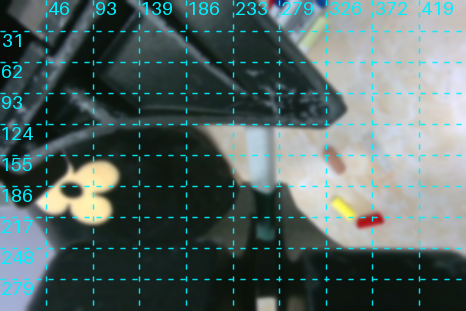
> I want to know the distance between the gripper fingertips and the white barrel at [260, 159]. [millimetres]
35 mm in a straight line.
